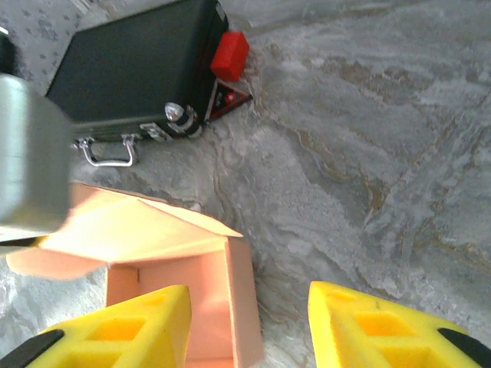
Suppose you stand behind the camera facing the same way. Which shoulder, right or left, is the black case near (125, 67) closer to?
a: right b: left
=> b
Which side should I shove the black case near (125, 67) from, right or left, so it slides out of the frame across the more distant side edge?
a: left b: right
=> a
